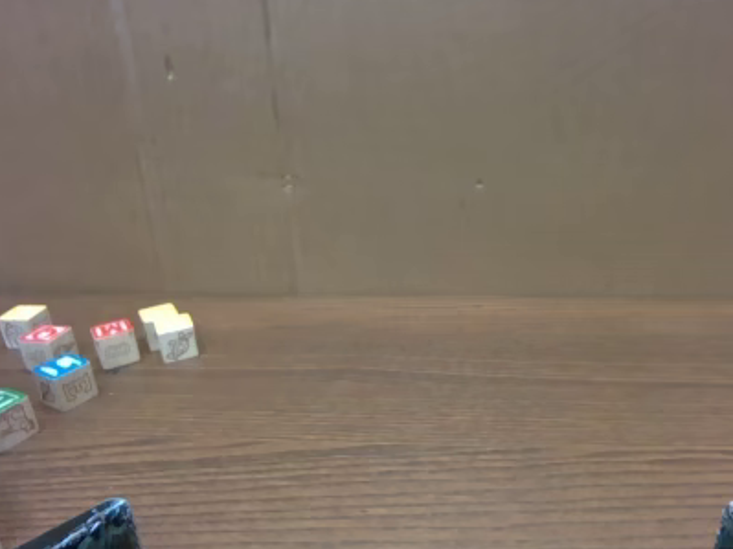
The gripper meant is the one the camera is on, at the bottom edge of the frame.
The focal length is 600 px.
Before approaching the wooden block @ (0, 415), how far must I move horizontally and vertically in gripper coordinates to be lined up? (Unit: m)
Left by 0.288m, then down by 0.157m.
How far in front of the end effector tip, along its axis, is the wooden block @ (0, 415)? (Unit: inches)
Around 10.3in.
